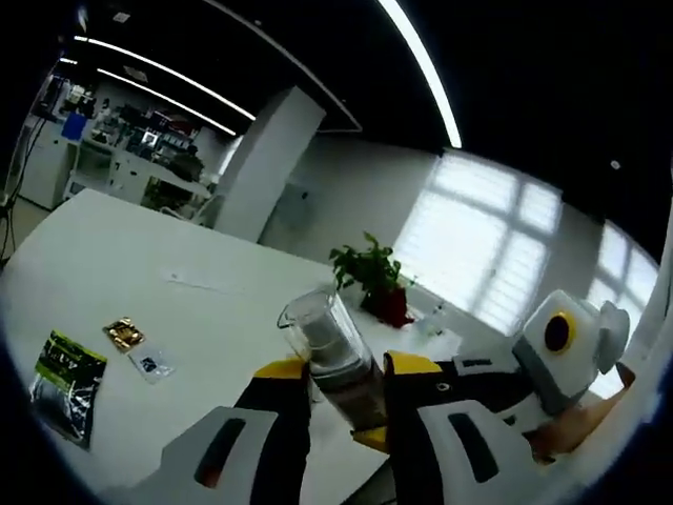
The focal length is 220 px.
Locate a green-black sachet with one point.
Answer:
(63, 379)

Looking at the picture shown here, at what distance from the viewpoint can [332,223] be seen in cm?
320.6

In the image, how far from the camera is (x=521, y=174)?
1.904 meters

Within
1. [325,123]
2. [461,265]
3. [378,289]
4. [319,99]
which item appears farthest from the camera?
[325,123]

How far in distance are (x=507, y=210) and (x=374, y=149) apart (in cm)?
209.5

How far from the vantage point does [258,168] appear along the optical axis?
8.739 ft

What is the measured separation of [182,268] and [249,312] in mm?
244

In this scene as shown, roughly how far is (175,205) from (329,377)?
3.299m

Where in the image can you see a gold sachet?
[124,334]

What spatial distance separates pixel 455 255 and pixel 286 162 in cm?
251.1

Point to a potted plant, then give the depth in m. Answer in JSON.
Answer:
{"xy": [370, 276], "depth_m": 1.033}

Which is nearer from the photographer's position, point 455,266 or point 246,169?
point 455,266

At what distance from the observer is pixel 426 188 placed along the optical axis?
8.487ft

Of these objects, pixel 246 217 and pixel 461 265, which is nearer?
pixel 461 265

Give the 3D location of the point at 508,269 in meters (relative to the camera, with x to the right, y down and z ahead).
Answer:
(1.767, 0.185, 1.871)

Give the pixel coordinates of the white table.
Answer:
[126,274]

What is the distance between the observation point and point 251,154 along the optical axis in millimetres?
2509

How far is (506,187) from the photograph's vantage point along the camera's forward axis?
2.004m

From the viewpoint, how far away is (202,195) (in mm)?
2020

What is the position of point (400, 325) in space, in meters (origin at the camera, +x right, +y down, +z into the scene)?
(0.301, 0.375, 1.073)

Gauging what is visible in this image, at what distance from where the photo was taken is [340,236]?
3.094 meters
